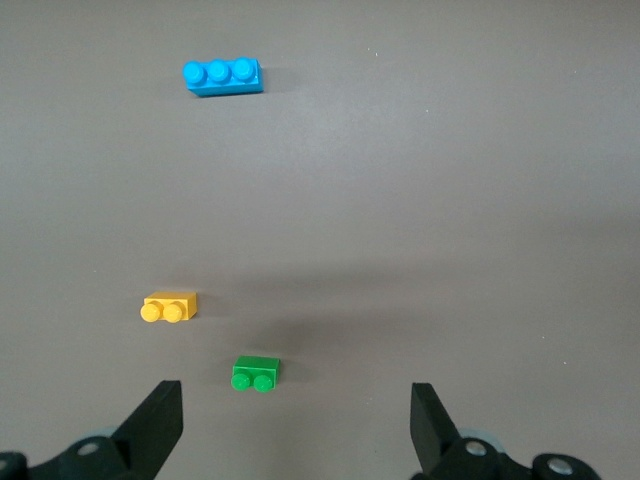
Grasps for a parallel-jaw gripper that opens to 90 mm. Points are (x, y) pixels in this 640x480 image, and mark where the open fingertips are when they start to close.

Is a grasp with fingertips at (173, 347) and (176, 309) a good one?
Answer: No

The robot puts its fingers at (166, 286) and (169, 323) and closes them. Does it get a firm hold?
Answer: Yes

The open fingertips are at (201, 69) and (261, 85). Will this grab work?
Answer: No

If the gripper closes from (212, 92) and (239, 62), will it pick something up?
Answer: No

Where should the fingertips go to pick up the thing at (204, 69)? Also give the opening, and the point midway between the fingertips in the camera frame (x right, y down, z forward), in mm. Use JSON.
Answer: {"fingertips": [[223, 56], [227, 98]], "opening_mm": 54, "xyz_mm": [-130, -223, 516]}

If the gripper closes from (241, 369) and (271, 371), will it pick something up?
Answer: No

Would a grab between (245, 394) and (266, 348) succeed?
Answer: Yes

